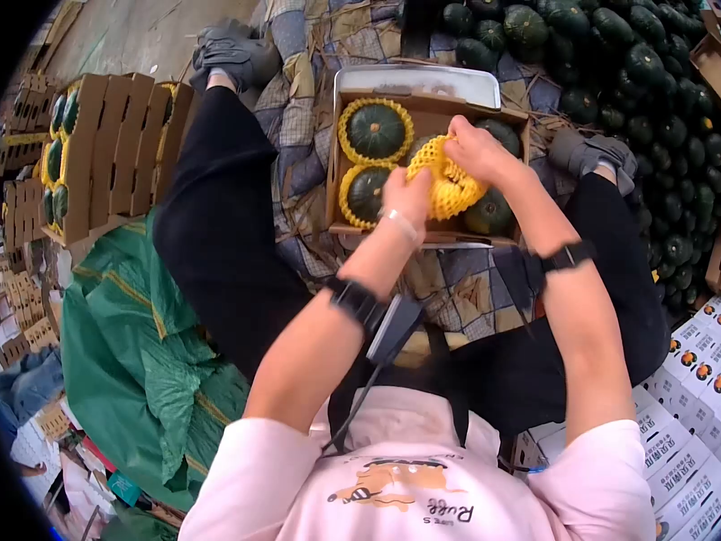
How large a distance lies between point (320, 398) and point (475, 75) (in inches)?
21.69

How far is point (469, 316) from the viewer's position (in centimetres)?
55.7

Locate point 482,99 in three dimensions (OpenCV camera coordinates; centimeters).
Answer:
(20.5, -30.0, 38.3)

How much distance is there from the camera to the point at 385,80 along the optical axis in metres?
0.397

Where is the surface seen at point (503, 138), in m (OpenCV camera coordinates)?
(0.218, -0.206, 0.352)

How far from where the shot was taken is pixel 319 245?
55.0cm

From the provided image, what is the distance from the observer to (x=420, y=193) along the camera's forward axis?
312mm

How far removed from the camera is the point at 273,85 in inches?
17.36

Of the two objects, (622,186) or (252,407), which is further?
(622,186)

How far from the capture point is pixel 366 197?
1.280ft

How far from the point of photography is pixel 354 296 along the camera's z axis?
268mm

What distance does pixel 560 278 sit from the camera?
8.66 inches

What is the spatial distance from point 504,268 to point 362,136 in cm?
27.1

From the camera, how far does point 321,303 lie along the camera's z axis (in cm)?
26.9

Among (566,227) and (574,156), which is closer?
(566,227)

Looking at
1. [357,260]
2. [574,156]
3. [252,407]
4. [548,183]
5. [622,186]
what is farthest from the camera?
[548,183]

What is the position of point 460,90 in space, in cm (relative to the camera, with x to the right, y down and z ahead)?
(16.5, -31.6, 38.6)

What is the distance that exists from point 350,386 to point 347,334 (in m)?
0.084

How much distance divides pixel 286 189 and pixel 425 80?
32.7 cm

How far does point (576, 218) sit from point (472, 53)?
1.280 ft

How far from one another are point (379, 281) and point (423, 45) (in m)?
0.473

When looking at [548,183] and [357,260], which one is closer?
[357,260]

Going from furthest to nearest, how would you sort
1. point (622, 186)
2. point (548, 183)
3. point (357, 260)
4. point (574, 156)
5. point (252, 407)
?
point (548, 183) > point (574, 156) > point (622, 186) > point (357, 260) > point (252, 407)
